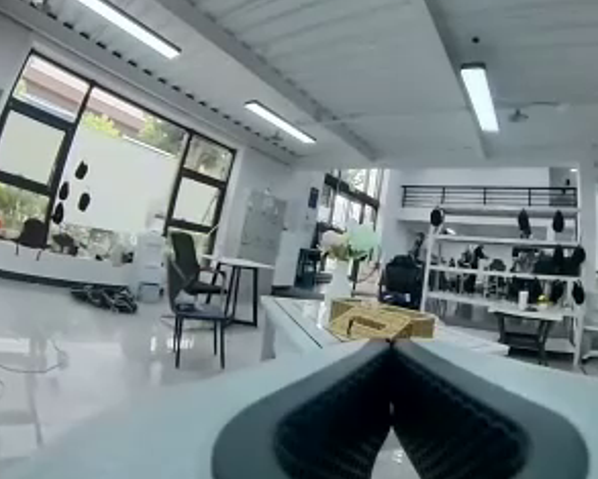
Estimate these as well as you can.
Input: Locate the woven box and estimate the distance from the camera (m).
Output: 378,318, 0.75 metres
